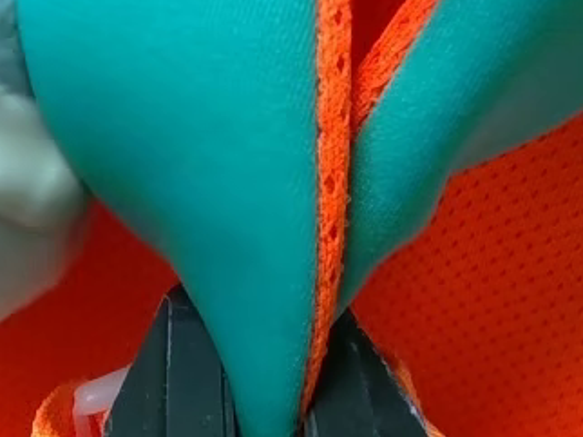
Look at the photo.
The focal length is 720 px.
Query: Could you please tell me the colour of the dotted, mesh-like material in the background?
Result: Red-orange
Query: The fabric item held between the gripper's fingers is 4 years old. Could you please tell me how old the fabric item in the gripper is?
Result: 4 years old
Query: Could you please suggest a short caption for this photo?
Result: Gripper pinching teal fabric with orange edging
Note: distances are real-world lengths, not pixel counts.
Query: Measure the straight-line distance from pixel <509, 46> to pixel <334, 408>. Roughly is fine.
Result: 5 centimeters.
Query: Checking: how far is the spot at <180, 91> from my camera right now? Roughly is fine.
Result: 8 centimeters.
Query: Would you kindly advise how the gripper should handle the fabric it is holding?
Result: Pinch the folded fabric gently but firmly, and move slowly so it doesn't slip or snag.
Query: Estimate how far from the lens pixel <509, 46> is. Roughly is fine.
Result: 8 centimeters.
